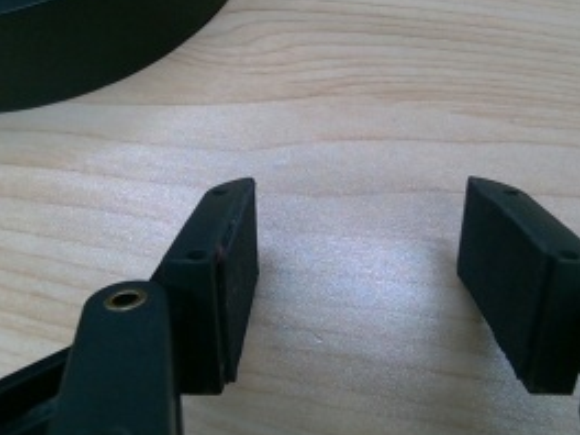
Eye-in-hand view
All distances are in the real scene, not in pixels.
Point x=150, y=181 and point x=458, y=337 are 82 mm apart.
Taking depth into account, point x=194, y=218 and point x=389, y=427 are 56 mm apart.
Of point x=458, y=337 and point x=194, y=218, the one farther from the camera is point x=458, y=337.
Point x=396, y=291 lies at a distance from point x=431, y=282 of about 8 mm.
